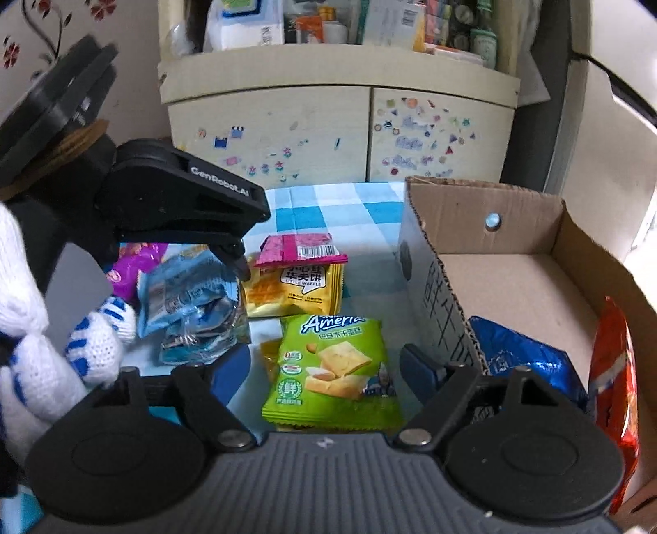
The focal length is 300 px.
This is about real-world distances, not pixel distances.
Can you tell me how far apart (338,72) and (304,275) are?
10.64 inches

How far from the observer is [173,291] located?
0.626 feet

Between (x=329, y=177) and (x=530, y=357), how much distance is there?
356 millimetres

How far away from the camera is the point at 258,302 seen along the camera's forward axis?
0.225 meters

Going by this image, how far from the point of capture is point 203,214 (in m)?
0.131

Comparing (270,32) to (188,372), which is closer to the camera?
(188,372)

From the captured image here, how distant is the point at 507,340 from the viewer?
13.7 centimetres

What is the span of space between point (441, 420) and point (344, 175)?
39.8 cm

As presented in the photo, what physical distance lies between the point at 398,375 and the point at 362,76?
0.352 m

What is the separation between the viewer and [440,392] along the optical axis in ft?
0.243

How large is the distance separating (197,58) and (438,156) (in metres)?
0.369

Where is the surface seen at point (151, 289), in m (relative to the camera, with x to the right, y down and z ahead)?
(-0.126, 0.010, 0.198)

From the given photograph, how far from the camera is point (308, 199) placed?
0.384 metres

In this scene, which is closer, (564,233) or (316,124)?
(564,233)

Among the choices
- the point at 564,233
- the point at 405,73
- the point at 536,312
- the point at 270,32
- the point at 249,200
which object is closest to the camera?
the point at 249,200

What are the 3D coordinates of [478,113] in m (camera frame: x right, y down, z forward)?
(0.241, -0.253, 0.385)

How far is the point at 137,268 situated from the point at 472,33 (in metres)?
0.592

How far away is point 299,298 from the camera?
222 mm

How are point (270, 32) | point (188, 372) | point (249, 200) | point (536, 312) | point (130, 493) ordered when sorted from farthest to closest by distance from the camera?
point (270, 32)
point (536, 312)
point (249, 200)
point (188, 372)
point (130, 493)

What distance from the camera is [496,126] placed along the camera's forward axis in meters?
0.402

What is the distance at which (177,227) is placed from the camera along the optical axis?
13.4 centimetres

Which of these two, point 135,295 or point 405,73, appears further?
point 405,73

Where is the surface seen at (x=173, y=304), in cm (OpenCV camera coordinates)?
(-9.8, 1.9, 18.2)
